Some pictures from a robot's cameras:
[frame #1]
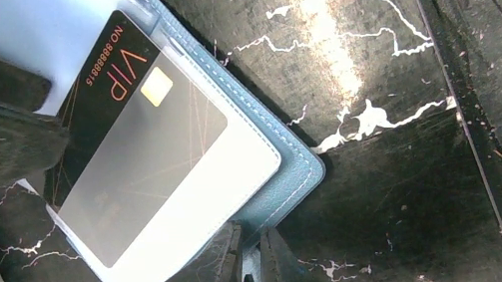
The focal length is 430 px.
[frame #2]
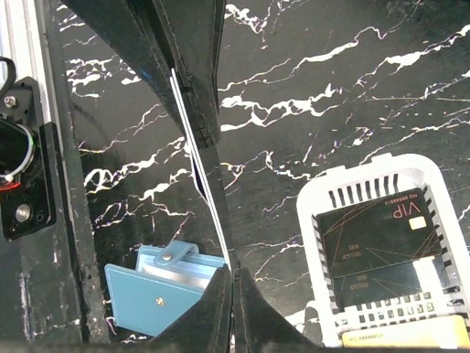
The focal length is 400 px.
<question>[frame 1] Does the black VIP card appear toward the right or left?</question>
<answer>left</answer>
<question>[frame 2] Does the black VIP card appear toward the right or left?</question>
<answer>right</answer>
